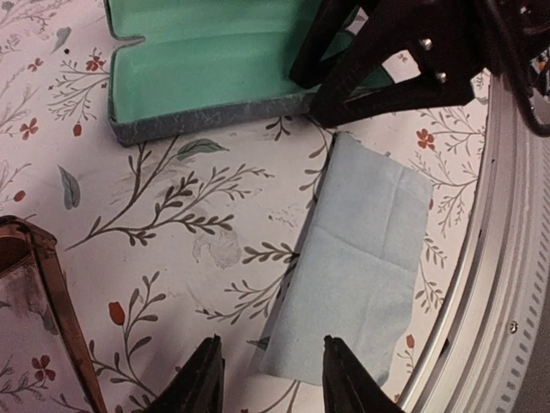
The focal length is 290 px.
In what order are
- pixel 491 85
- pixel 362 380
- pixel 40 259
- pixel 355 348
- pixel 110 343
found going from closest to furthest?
pixel 362 380
pixel 40 259
pixel 110 343
pixel 355 348
pixel 491 85

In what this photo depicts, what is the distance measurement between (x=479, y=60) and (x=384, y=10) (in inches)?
1.83

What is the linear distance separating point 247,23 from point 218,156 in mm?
94

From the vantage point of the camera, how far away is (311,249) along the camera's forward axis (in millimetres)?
145

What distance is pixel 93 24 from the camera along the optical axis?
6.18 inches

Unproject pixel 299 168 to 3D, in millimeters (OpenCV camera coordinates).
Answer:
(15, -18, 157)

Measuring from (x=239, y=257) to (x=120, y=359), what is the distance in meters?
0.08

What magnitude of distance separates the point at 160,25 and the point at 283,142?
10.7cm

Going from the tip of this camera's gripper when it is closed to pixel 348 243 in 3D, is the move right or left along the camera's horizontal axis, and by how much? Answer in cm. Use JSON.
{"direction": "right", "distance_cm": 4.0}

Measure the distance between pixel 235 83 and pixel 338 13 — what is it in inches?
2.77

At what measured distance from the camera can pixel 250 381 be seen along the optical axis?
0.394ft

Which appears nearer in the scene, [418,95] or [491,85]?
[418,95]

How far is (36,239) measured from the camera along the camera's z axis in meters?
0.09

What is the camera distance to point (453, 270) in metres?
0.16

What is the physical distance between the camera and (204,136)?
15.0cm

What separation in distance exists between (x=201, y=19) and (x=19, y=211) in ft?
0.51

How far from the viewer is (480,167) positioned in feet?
0.65

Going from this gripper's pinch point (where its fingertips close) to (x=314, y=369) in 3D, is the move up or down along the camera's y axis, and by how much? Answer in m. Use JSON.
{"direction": "down", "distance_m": 0.031}

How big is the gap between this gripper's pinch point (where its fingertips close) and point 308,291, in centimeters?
4.9

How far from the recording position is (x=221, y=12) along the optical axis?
0.15 metres

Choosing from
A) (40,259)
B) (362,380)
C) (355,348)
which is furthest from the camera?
(355,348)

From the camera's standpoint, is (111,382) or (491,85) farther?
(491,85)

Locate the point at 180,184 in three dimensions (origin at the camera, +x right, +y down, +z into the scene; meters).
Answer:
(-0.045, -0.009, 0.140)

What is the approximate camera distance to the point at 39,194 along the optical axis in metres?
0.12

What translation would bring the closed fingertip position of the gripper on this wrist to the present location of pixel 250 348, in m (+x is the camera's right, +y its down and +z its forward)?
(-0.011, 0.016, 0.031)

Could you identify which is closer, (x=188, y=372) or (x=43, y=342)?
(x=188, y=372)

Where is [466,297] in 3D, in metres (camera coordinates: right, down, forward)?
(0.129, 0.063, 0.159)
